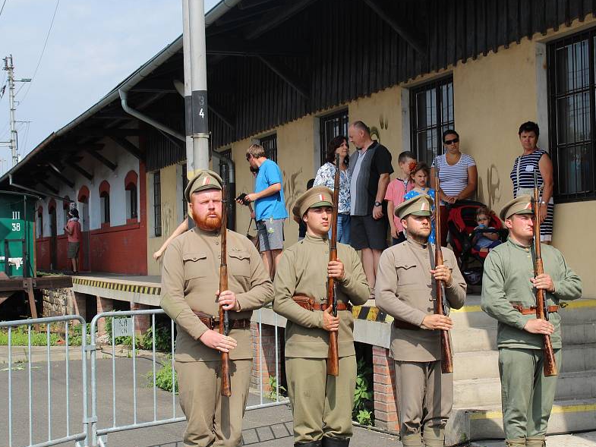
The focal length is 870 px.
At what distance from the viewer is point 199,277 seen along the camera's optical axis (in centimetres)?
517

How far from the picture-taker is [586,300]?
820 centimetres

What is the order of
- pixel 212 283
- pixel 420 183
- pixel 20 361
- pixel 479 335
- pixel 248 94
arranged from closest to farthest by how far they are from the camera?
pixel 212 283, pixel 479 335, pixel 420 183, pixel 20 361, pixel 248 94

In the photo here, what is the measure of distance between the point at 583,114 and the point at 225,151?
10.5m

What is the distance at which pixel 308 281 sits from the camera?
5.55m

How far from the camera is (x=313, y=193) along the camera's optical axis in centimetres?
558

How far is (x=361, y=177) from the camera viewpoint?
372 inches

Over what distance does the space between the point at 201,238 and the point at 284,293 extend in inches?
25.6

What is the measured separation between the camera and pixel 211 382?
5.13 m

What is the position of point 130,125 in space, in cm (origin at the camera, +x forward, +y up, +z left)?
(2337, 262, 449)

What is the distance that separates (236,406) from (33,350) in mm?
10343

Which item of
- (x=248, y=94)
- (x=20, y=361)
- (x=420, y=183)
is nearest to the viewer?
(x=420, y=183)

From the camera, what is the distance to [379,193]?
9243 millimetres

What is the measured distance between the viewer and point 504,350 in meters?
5.63

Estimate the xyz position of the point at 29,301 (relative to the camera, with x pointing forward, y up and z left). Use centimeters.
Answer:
(1948, -175, 598)

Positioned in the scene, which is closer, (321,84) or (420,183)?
(420,183)

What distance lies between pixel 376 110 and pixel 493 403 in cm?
632

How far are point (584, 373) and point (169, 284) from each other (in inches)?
157

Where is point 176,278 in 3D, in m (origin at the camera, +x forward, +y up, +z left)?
(5.14, -0.32, 0.71)

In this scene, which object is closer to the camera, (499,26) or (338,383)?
(338,383)

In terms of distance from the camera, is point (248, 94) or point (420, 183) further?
point (248, 94)

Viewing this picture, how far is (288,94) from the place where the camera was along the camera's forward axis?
15.2 meters

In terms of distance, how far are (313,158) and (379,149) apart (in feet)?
16.8
